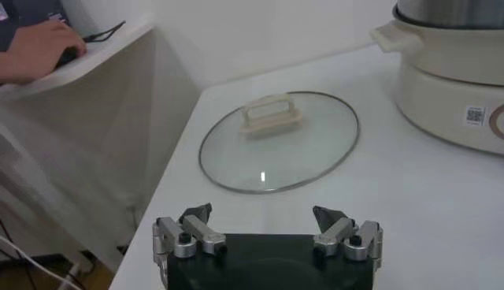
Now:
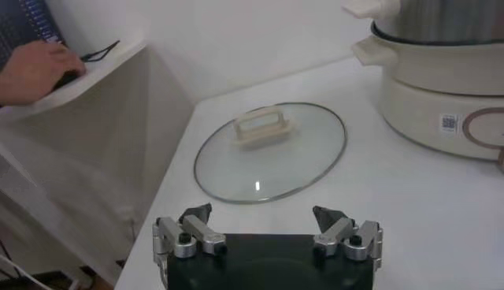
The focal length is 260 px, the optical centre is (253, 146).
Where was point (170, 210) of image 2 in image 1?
[173, 197]
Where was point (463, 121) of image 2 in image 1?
[491, 114]
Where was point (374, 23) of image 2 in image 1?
[396, 6]
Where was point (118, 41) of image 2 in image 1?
[123, 22]
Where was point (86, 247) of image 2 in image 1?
[86, 231]
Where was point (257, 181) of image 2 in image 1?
[263, 172]
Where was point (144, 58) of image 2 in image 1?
[150, 41]
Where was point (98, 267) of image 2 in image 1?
[99, 252]
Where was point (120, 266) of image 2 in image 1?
[121, 254]
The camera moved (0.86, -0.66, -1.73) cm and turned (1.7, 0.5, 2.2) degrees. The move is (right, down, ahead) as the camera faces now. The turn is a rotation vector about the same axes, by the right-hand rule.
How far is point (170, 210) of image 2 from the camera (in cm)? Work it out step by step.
Match in image 1: (173, 197)
Lens distortion: small
Corrected for the turn = (173, 197) rotated by (-1.7, -0.5, -2.2) degrees = (172, 208)
Disparity in x = 172 - 170 = 2 px, too small to triangulate
Depth by eye ≈ 41.0 cm
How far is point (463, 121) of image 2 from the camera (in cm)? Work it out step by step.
Match in image 1: (491, 114)
Lens distortion: small
Corrected for the turn = (491, 114) rotated by (-1.7, -0.5, -2.2) degrees = (485, 113)
Disparity in x = 485 - 463 = 22 px
Pixels from centre = 485 - 253 = 232 px
Depth = (focal length * move right - pixels from centre * move ahead) / disparity = (260 * 0.86 - 232 * (-1.73)) / 22 = (223.6 - (-401.36)) / 22 = 624.96 / 22 = 28.4 cm
